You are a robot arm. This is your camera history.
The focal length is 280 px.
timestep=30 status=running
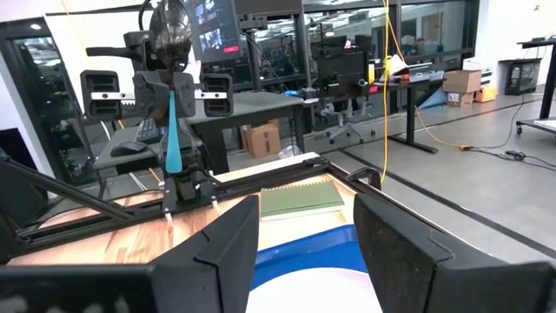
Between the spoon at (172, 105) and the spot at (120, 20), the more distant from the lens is the spot at (120, 20).
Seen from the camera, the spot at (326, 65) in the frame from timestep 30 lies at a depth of 7.5 ft.
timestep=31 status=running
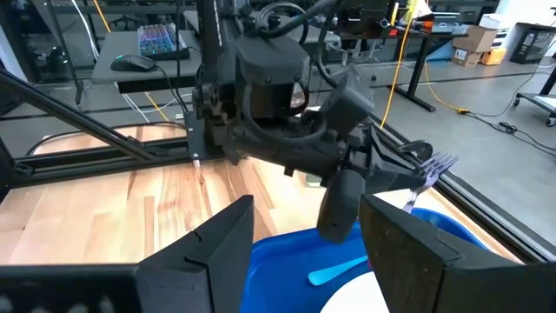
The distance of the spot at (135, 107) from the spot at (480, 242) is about 9.1 ft.
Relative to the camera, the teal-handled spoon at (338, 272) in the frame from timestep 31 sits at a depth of 1.2 ft.
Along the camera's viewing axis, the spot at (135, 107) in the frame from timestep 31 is 8.5 ft out.
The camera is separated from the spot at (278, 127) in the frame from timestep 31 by 0.9 ft.
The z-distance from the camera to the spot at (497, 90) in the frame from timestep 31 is 12.3 ft.
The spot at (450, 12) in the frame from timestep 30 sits 15.4 ft from the camera.
